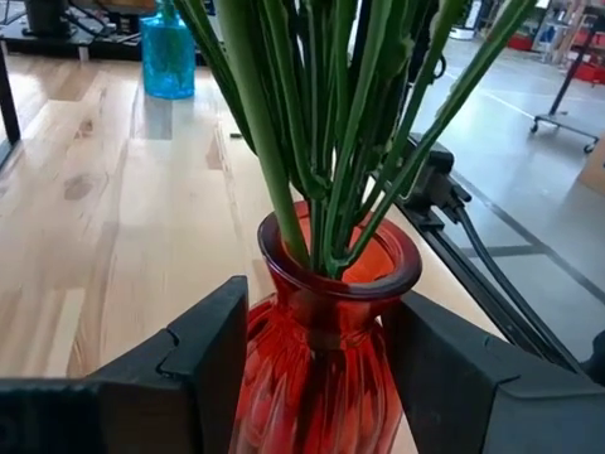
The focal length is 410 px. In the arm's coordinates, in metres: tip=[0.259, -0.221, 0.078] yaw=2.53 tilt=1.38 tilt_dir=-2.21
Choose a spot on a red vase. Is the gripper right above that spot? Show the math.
Red vase: pixel (320, 402)
Spot straight below the gripper: (320, 301)
Offset right in the picture ≈ 0.000 m
Offset up in the picture ≈ -0.023 m
Picture right, in the arm's axes = (cos(yaw), sin(yaw)) = (cos(2.53), sin(2.53)) = (-0.819, 0.574)
Picture up, in the arm's axes = (-sin(yaw), cos(yaw)) = (-0.574, -0.819)
Move = offset right × picture right + offset up × picture up = 0.000 × (-0.819, 0.574) + (-0.023) × (-0.574, -0.819) = (0.013, 0.019) m
New position = tip + move = (0.259, -0.221) + (0.013, 0.019) = (0.272, -0.202) m
Distance to move = √(0.013² + 0.019²) = 0.023 m
Lined up (within 0.02 m)? 0.023 ≥ 0.02, so no
